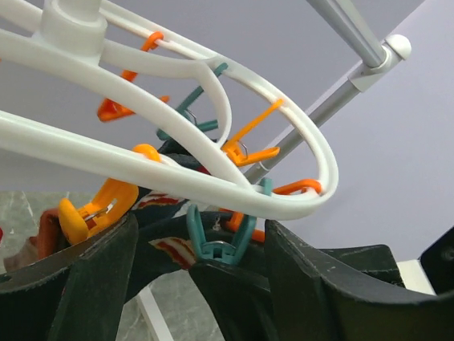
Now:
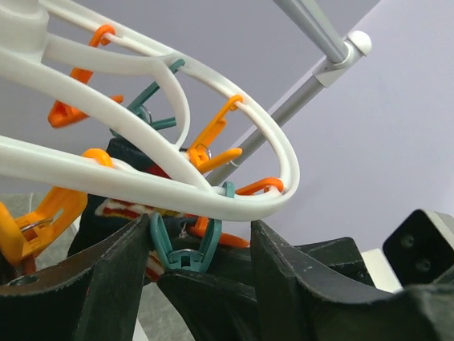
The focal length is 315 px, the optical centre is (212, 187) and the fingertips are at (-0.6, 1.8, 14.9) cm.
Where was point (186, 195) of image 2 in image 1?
[226, 191]
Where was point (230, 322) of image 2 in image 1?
[257, 317]
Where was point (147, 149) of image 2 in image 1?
[191, 147]
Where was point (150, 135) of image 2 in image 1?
[193, 134]
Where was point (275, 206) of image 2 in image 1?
[313, 207]
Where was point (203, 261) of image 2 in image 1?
[235, 254]
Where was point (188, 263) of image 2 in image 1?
[219, 255]
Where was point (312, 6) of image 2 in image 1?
[350, 9]
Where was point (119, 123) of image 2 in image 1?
[165, 122]
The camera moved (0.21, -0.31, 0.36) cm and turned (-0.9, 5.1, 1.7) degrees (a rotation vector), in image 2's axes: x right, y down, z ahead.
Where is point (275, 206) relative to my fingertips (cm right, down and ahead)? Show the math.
In image 1: (313, 207)
Lens distortion: small
Without the rotation = (313, 207) rotated by (0.9, -5.1, -1.7) degrees = (283, 199)
Parallax in x = 283 - 275 = 8 px, too small to triangulate
Depth by eye ≈ 15.2 cm
Right of the camera = (x - centre x) * depth / focal length = (275 - 212) * 15.2 / 315 = 3.0 cm
Down from the camera = (y - centre y) * depth / focal length = (206 - 187) * 15.2 / 315 = 0.9 cm
From the fingertips = (right, down, depth) - fingertips = (3.0, 0.9, 15.2) - (-0.6, 1.8, 14.9) = (3.6, -0.9, 0.3) cm
Is that point where the fingertips would close? maybe
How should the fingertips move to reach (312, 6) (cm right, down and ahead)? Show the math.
In image 1: (350, 9)
Lens distortion: small
Without the rotation = (350, 9) rotated by (0.9, -5.1, -1.7) degrees = (314, 5)
Parallax in x = 314 - 312 = 2 px, too small to triangulate
Depth by eye ≈ 23.6 cm
Right of the camera ≈ 7.6 cm
Down from the camera ≈ -13.7 cm
From the fingertips = (right, down, depth) - fingertips = (7.6, -13.7, 23.6) - (-0.6, 1.8, 14.9) = (8.2, -15.5, 8.7) cm
Is that point where the fingertips would close? no
